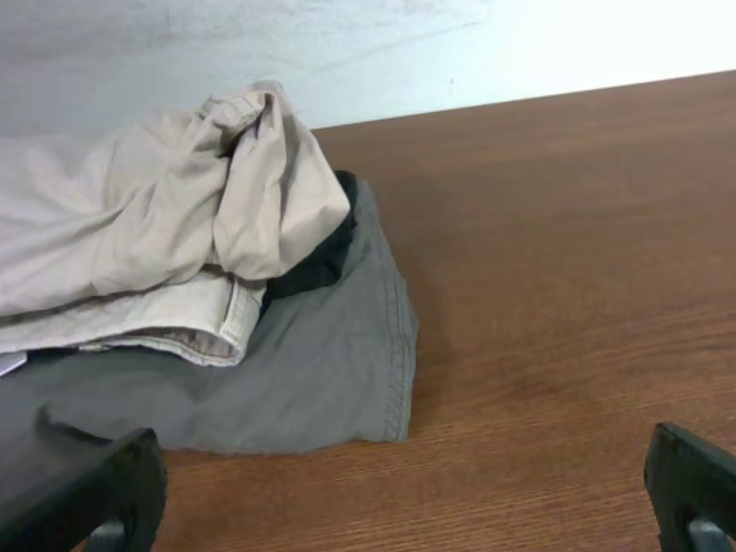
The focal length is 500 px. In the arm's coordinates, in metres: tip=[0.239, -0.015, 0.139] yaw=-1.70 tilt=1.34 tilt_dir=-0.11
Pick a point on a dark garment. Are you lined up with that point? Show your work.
Dark garment: pixel (318, 273)
Going straight down, the gripper lands: below the image
Gap right in the image ≈ -0.061 m
Gap up in the image ≈ 0.177 m
Image right, in the arm's axes = (cos(yaw), sin(yaw)) = (cos(-1.70), sin(-1.70)) = (-0.129, -0.992)
Image up, in the arm's axes = (-sin(yaw), cos(yaw)) = (0.992, -0.129)
Move = gap right × image right + gap up × image up = -0.061 × (-0.129, -0.992) + 0.177 × (0.992, -0.129) = (0.183, 0.038) m
Target = tip + move = (0.239, -0.015) + (0.183, 0.038) = (0.422, 0.023) m
Length of the move = √(0.183² + 0.038²) = 0.187 m
Lined up (within 0.02 m)? 0.187 ≥ 0.02, so no
